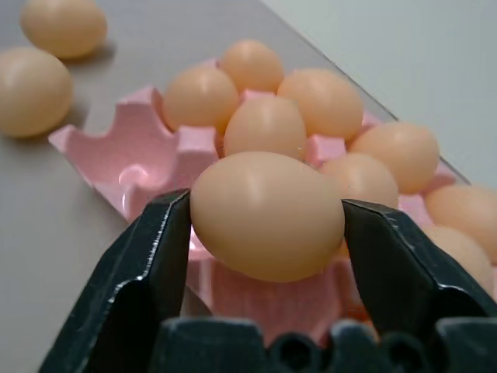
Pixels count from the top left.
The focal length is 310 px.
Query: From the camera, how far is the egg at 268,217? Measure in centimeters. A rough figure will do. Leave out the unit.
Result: 8
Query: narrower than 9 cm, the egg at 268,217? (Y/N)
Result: Y
